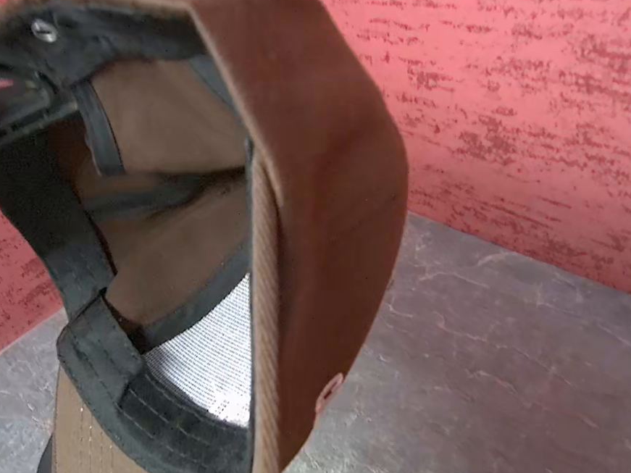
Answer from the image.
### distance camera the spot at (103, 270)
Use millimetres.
219 mm

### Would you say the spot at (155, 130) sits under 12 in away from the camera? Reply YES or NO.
YES

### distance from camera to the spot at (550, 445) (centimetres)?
41.4 cm

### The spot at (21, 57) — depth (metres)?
0.160 m

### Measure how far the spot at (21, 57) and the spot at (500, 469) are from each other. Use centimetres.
42.3 cm

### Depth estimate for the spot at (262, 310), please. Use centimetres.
8.8 cm

